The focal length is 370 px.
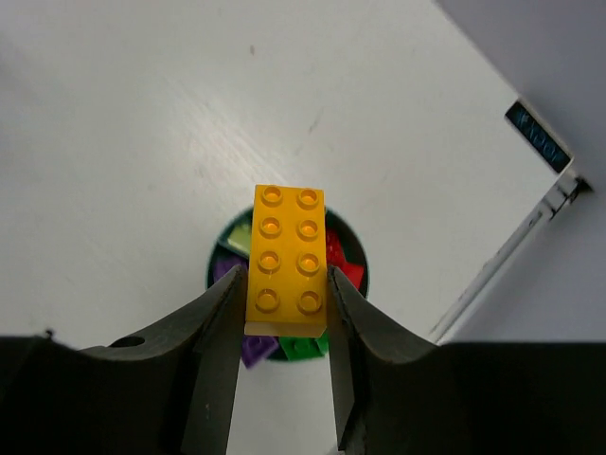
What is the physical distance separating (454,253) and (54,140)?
480 millimetres

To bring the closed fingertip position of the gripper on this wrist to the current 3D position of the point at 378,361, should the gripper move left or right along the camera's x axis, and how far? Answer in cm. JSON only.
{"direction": "right", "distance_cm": 1.8}

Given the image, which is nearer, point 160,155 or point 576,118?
point 160,155

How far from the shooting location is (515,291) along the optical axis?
0.476 meters

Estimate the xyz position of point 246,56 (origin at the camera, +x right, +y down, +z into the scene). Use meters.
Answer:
(-0.066, -0.205, 0.428)

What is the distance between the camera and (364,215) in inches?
17.57

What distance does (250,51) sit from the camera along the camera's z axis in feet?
1.409

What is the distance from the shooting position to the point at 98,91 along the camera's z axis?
403 millimetres

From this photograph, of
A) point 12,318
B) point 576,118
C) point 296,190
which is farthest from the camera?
point 576,118

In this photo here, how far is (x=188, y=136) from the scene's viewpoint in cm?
41.7

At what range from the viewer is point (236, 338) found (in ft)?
0.393

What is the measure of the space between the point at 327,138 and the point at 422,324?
10.00 inches

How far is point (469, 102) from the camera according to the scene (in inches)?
18.54

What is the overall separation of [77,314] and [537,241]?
0.575m

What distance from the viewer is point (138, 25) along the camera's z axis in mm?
411

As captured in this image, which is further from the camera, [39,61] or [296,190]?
[39,61]

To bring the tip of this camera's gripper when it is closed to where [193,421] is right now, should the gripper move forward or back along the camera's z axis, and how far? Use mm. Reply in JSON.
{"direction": "back", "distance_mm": 76}

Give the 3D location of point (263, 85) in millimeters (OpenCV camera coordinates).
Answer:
(-46, -171, 431)

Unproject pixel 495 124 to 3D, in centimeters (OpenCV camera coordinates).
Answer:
(24.9, -14.0, 47.6)

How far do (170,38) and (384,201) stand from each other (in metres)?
0.310

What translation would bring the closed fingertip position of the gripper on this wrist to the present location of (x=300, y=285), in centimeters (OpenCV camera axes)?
(0.5, 0.4, -0.6)

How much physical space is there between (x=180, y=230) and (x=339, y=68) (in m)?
0.268

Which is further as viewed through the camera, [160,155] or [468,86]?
[468,86]

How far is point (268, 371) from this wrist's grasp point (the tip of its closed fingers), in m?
0.311

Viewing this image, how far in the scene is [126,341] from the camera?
75 mm

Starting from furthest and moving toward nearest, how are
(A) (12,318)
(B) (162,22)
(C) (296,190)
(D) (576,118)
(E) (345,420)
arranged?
(D) (576,118) → (B) (162,22) → (A) (12,318) → (C) (296,190) → (E) (345,420)

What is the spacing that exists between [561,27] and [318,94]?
0.264 meters
